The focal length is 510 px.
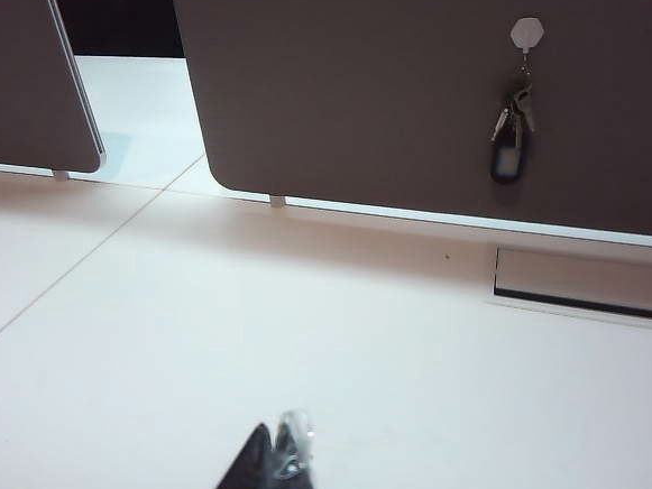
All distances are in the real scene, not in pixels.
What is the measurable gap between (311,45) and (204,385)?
1.303 feet

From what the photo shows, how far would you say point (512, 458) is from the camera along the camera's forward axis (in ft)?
1.37

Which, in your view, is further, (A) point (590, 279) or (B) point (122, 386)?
(A) point (590, 279)

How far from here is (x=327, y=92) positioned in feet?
2.06

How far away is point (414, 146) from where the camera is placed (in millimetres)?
634

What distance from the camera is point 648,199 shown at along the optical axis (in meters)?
0.58

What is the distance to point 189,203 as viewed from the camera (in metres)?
0.78

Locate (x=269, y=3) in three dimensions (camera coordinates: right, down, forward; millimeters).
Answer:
(-65, -278, 585)

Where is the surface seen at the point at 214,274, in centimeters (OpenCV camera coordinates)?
(-13.8, 3.7, 63.4)

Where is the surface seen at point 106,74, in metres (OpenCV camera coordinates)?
(-0.605, -0.468, 1.398)

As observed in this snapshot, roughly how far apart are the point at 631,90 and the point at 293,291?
418mm

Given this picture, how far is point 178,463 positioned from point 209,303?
199 mm

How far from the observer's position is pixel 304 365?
20.00 inches

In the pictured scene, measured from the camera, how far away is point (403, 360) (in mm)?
505

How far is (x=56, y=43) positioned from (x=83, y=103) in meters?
0.09

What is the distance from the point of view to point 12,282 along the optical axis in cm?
64.6

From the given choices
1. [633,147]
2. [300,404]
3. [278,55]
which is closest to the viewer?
[300,404]

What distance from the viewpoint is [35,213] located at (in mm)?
784

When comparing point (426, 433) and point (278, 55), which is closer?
point (426, 433)

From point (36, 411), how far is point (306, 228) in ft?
1.24

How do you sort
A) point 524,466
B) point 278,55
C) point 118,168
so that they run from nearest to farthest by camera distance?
1. point 524,466
2. point 278,55
3. point 118,168

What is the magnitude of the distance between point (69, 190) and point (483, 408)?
722 millimetres

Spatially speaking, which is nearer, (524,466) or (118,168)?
(524,466)
